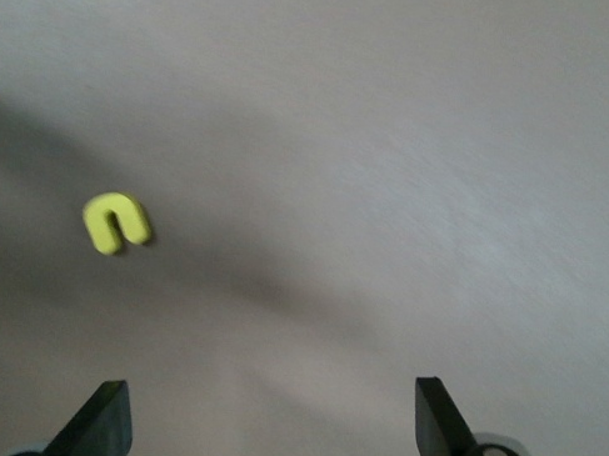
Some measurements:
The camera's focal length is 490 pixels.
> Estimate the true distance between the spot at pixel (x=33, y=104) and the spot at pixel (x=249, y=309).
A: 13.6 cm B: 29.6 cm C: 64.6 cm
A
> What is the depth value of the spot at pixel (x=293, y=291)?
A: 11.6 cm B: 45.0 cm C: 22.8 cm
C
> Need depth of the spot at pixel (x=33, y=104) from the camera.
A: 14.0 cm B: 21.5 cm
B
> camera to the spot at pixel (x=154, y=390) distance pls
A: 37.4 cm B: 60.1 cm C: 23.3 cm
C
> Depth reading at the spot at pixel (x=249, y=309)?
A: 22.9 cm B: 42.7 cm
A
